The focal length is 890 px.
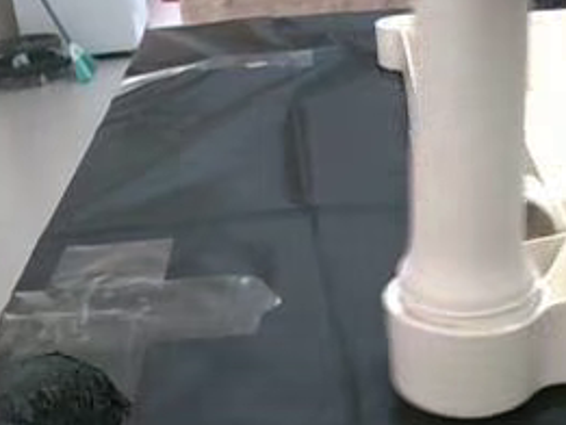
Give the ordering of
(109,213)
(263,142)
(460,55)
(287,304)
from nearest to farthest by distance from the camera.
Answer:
(460,55) → (287,304) → (109,213) → (263,142)

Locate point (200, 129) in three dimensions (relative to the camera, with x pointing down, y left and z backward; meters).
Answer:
(-0.054, 0.054, -0.591)

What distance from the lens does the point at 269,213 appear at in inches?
17.64

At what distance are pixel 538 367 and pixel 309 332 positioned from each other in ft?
0.305

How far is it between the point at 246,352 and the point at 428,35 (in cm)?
13.7

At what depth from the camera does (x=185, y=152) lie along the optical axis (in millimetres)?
552

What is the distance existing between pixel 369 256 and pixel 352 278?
2.2 cm

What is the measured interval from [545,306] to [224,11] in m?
0.963

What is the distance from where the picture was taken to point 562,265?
303 millimetres

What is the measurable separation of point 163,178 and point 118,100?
0.609 ft

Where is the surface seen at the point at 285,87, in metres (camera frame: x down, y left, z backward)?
(-0.090, -0.002, -0.659)

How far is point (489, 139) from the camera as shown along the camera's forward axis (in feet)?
0.844

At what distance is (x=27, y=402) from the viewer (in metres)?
0.080

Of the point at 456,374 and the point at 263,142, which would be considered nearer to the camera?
the point at 456,374

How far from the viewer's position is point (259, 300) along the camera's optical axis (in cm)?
36.4

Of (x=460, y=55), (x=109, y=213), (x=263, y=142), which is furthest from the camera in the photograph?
(x=263, y=142)

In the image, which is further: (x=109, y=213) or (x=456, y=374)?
(x=109, y=213)

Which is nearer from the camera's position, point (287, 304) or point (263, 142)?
point (287, 304)

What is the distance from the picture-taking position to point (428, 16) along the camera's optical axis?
249mm

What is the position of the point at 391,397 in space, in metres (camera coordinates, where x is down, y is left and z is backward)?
(0.062, -0.036, -0.291)

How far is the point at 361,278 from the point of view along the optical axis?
0.373 m

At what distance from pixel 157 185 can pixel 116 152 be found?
0.074 meters

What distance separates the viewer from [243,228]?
0.434 m
